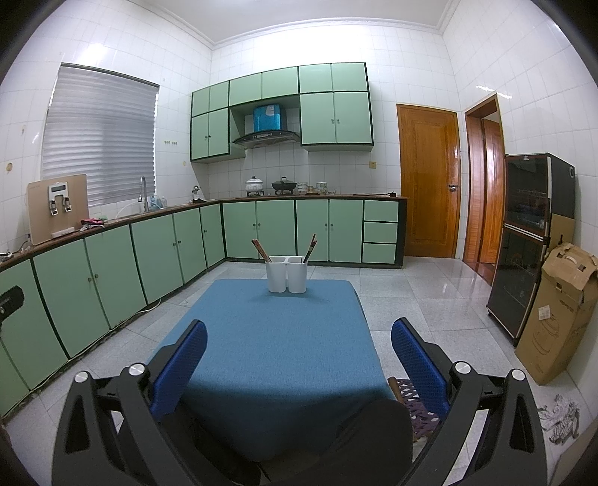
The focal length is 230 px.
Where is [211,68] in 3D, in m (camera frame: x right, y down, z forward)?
(-1.432, -3.043, 2.609)

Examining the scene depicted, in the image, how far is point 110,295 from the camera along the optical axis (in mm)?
1214

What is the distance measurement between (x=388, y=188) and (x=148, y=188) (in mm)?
2849

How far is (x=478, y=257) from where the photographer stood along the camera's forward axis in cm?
244.8

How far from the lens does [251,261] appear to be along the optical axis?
9.198ft

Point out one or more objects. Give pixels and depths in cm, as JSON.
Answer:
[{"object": "white plastic two-cup utensil holder", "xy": [286, 274], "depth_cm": 83.6}, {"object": "pale tiled floor", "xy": [429, 299], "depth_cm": 169.7}, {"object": "blue cloth", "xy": [276, 337], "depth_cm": 59.2}]

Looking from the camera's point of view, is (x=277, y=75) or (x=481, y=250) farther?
(x=481, y=250)

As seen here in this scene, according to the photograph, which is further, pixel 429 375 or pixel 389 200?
pixel 389 200

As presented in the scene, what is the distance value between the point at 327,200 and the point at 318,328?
6.304 ft

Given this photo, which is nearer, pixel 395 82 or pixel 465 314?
pixel 465 314

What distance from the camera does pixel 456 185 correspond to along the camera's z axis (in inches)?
95.10

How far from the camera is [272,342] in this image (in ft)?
1.874

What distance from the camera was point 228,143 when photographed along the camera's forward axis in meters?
2.528

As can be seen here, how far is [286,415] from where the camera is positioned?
1.344 feet

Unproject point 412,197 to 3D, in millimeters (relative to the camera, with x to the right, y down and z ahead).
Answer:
(1442, -738, 2618)

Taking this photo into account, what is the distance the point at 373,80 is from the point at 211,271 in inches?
125.23

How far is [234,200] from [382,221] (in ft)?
5.575

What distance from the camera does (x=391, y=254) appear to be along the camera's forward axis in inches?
93.40
